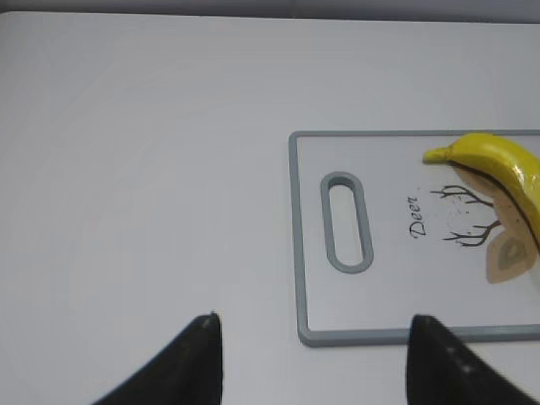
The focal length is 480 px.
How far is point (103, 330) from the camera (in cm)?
37.4
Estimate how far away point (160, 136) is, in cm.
50.2
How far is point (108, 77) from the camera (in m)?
0.557
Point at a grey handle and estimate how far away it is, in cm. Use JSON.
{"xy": [339, 178], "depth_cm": 46.9}
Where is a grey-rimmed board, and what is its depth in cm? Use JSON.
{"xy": [365, 305], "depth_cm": 38.9}
